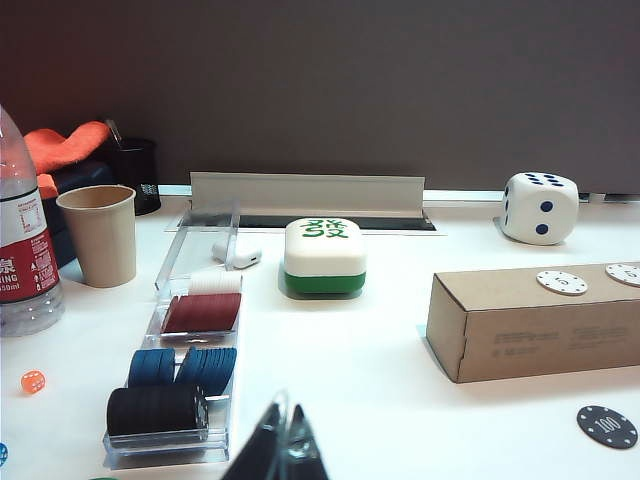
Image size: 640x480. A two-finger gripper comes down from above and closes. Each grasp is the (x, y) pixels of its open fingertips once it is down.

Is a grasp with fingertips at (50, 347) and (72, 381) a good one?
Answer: No

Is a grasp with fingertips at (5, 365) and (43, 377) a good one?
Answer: No

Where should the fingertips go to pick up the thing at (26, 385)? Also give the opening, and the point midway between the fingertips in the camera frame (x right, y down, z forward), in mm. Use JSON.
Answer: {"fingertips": [[3, 397], [64, 374]], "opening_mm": 41, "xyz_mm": [-224, 110, 347]}

